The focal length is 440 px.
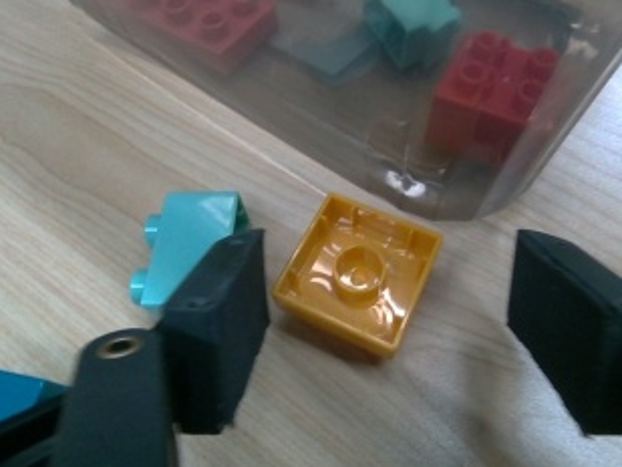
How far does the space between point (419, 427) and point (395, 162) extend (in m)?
0.075

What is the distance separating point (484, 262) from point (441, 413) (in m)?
0.042

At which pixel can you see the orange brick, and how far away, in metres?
(359, 284), 0.106 metres

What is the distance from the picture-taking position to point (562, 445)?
9.3 centimetres

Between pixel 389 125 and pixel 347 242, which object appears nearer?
pixel 347 242

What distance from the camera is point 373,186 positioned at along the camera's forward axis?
0.130m

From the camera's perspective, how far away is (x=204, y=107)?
153 mm

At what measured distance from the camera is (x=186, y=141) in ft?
0.481

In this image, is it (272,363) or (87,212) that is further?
(87,212)

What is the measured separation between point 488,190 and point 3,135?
0.519 ft

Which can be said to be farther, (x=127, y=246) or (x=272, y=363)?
(x=127, y=246)

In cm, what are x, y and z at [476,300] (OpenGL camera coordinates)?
(4.3, -1.8, -11.1)

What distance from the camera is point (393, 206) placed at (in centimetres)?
12.6

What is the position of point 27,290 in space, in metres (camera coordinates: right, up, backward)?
(-0.076, -0.016, -0.126)

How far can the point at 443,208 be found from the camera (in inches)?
4.86

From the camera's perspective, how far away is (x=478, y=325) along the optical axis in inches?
4.25

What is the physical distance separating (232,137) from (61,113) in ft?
0.203

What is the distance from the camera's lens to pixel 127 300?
0.121m
